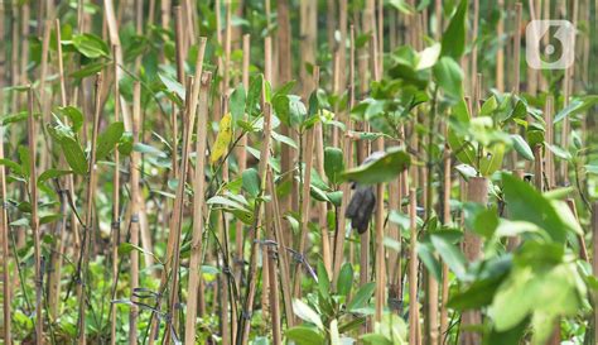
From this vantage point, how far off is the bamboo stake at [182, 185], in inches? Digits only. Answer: 119.6
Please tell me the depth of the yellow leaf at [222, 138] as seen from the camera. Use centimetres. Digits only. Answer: 313.1
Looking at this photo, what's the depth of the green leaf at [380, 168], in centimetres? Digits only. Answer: 252.5
